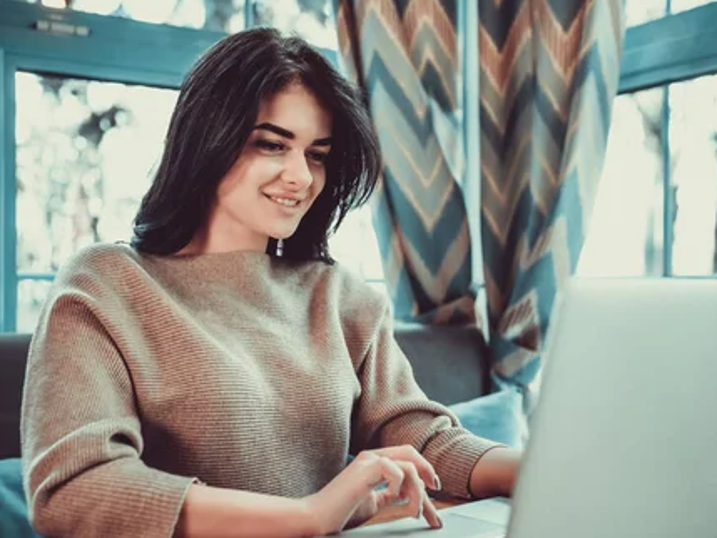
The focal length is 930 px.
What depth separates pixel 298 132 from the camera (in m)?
1.39

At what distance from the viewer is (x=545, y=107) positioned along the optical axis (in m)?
2.17

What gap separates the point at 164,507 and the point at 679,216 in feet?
5.20

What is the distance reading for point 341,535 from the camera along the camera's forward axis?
2.97 ft

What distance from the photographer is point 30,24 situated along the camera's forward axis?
203 centimetres

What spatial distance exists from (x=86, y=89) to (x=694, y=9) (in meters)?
1.37

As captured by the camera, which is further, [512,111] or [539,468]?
[512,111]

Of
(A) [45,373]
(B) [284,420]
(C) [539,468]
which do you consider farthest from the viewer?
(B) [284,420]

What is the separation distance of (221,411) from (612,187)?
55.7 inches

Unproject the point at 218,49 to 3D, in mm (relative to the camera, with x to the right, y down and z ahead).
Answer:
(-211, -330, 1400)

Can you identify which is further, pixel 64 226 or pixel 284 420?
pixel 64 226

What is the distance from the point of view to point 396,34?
7.45 feet

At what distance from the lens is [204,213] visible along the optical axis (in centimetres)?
146

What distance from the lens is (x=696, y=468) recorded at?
0.76 meters

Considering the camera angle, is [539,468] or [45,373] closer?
[539,468]

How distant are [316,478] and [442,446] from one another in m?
0.19

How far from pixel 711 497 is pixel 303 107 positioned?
83cm

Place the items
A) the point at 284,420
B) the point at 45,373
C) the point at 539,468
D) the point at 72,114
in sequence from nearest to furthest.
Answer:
the point at 539,468, the point at 45,373, the point at 284,420, the point at 72,114

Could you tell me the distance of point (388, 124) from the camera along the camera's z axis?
2.26 metres

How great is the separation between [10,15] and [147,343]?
3.70 feet

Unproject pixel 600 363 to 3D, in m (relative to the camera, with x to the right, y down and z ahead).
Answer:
(0.16, 0.06, 0.61)

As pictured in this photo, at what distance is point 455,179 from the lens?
7.50 feet

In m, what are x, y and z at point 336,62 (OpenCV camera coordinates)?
(-0.06, -0.54, 2.46)
